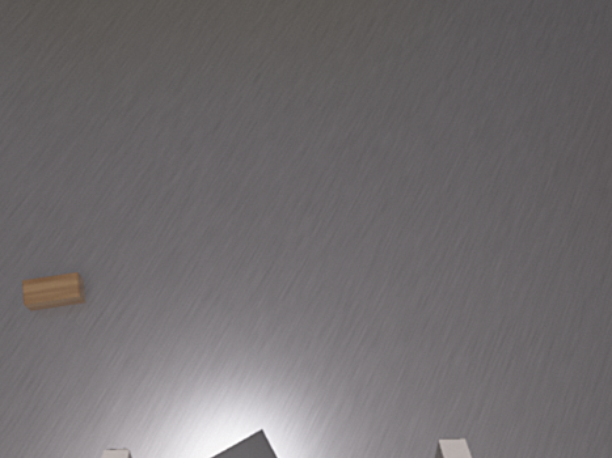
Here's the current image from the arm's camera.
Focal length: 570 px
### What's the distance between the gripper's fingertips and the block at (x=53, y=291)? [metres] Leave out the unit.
0.275

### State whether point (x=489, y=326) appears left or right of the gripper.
right

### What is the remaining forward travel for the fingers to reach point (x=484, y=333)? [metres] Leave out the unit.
0.211

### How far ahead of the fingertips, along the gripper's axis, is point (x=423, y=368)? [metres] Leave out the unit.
0.189

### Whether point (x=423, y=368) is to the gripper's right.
yes

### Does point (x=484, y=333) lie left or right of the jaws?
right

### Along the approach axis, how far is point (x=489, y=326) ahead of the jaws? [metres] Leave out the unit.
0.215

